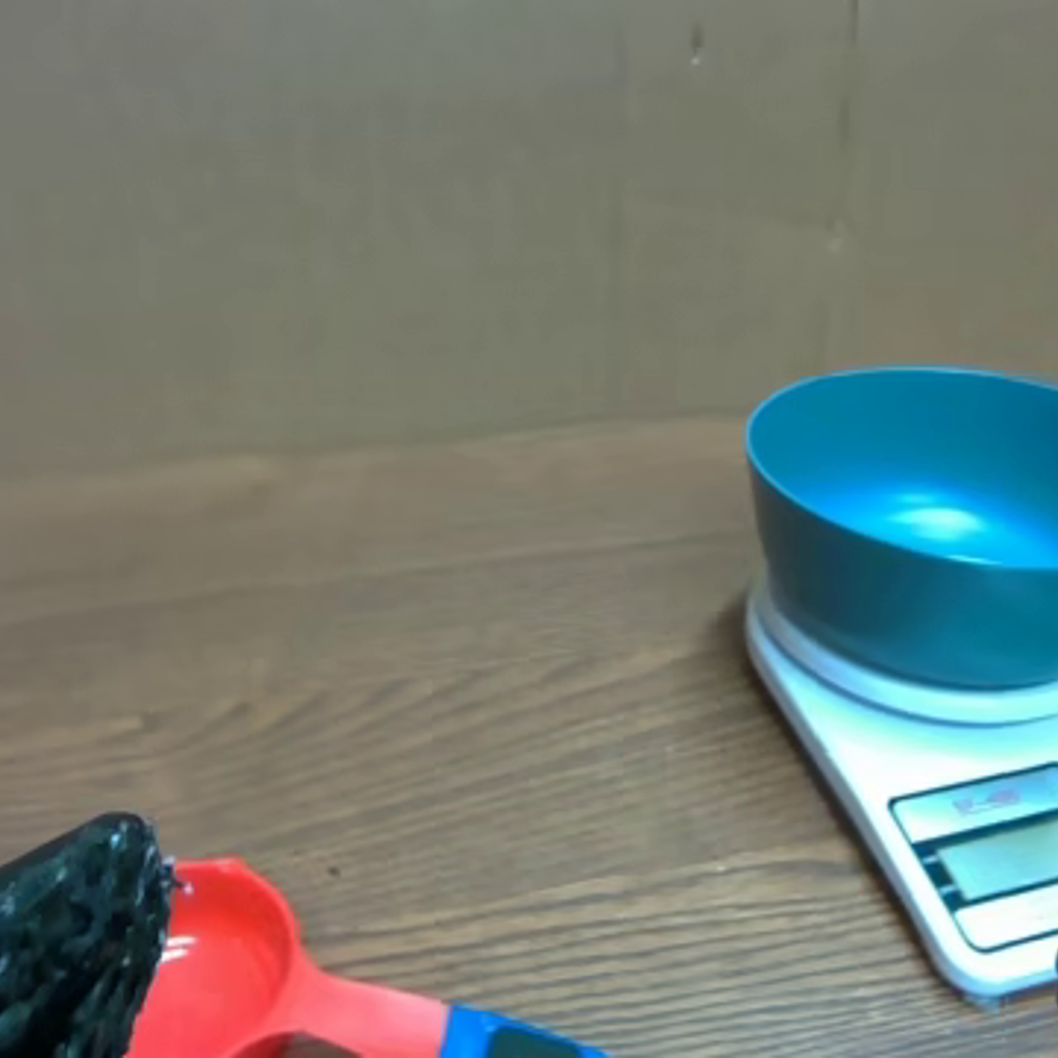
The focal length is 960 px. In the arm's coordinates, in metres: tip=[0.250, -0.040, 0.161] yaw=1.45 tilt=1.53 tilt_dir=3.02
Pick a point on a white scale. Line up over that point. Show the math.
White scale: at (977, 777)
Going straight down, the gripper lands: below the image
Offset right in the image: about 0.118 m
Offset up in the image: about 0.171 m
Image right, in the arm's axes = (cos(yaw), sin(yaw)) = (cos(1.45), sin(1.45)) = (0.121, 0.993)
Image up, in the arm's axes = (-sin(yaw), cos(yaw)) = (-0.993, 0.121)
Move = offset right * image right + offset up * image up = 0.118 * (0.121, 0.993) + 0.171 * (-0.993, 0.121) = (-0.156, 0.138) m
New position = tip + move = (0.250, -0.040) + (-0.156, 0.138) = (0.094, 0.098) m
Length of the move = sqrt((-0.156)^2 + 0.138^2) = 0.208 m
Already lined up (within 0.02 m)? 0.208 >= 0.02, so no
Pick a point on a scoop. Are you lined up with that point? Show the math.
Scoop: at (248, 997)
Going straight down, the gripper lands: below the image
Offset right in the image: about -0.098 m
Offset up in the image: about 0.096 m
Image right, in the arm's axes = (cos(yaw), sin(yaw)) = (cos(1.45), sin(1.45)) = (0.121, 0.993)
Image up, in the arm's axes = (-sin(yaw), cos(yaw)) = (-0.993, 0.121)
Move = offset right * image right + offset up * image up = -0.098 * (0.121, 0.993) + 0.096 * (-0.993, 0.121) = (-0.107, -0.086) m
New position = tip + move = (0.250, -0.040) + (-0.107, -0.086) = (0.143, -0.126) m
Length of the move = sqrt((-0.107)^2 + (-0.086)^2) = 0.137 m
Lined up (within 0.02 m)? 0.137 >= 0.02, so no
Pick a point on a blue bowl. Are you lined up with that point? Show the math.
Blue bowl: at (985, 512)
Going straight down, the gripper lands: below the image
Offset right in the image: about 0.158 m
Offset up in the image: about 0.306 m
Image right, in the arm's axes = (cos(yaw), sin(yaw)) = (cos(1.45), sin(1.45)) = (0.121, 0.993)
Image up, in the arm's axes = (-sin(yaw), cos(yaw)) = (-0.993, 0.121)
Move = offset right * image right + offset up * image up = 0.158 * (0.121, 0.993) + 0.306 * (-0.993, 0.121) = (-0.285, 0.194) m
New position = tip + move = (0.250, -0.040) + (-0.285, 0.194) = (-0.035, 0.154) m
Length of the move = sqrt((-0.285)^2 + 0.194^2) = 0.345 m
Lined up (within 0.02 m)? 0.345 >= 0.02, so no
